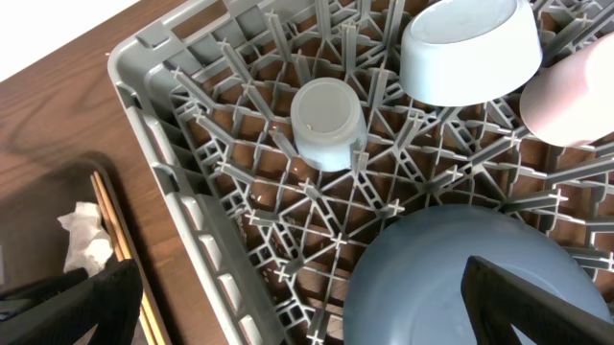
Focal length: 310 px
Answer false or true: in the wrist camera view, the gripper is to the left of the white tissue. Answer: false
If the image gets a direction arrow showing which way the gripper must move to reach the white tissue, does it point right or left? Answer: left
Which side should I shove the white bowl at pixel <470, 47> from, right or left, so it slides out of the frame across the more distant side edge? Answer: right
